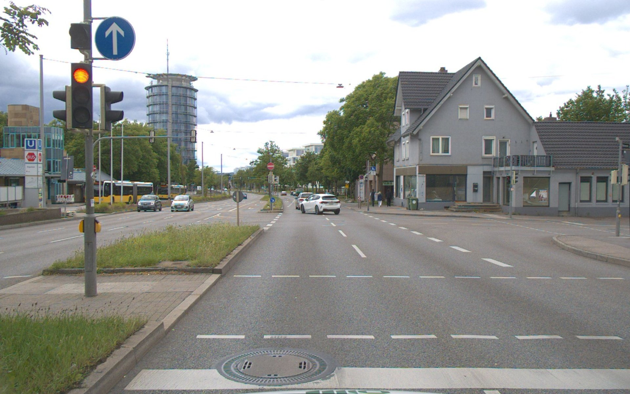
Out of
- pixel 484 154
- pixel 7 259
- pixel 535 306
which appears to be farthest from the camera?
pixel 484 154

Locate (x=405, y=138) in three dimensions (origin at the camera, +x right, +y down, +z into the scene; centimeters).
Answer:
(797, -493, 4938)

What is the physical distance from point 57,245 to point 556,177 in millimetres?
35320

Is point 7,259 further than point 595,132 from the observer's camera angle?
No

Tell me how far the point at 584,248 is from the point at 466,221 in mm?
16499

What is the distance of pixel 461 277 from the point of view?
32.6 feet

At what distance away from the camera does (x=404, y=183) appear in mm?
50263

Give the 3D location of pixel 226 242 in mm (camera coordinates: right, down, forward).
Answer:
(-2279, 1136, 12944)

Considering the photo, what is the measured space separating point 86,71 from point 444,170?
39013mm

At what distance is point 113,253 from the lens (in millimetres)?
10776

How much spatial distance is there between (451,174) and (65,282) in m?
38.4

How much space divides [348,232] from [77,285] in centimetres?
1308

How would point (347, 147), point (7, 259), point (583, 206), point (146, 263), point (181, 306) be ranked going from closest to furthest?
point (181, 306), point (146, 263), point (7, 259), point (583, 206), point (347, 147)

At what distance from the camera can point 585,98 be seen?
51.1 metres

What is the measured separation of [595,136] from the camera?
139 ft

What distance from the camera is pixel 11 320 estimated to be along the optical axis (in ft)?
15.9

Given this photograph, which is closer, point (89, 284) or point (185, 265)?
point (89, 284)

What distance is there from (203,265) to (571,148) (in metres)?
38.6

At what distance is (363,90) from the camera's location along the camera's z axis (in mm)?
62729

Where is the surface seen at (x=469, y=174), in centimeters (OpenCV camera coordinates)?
(1237, -154, 4396)

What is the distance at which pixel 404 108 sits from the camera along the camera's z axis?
46.2 metres

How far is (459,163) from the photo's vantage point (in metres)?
44.0

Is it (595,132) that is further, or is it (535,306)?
(595,132)
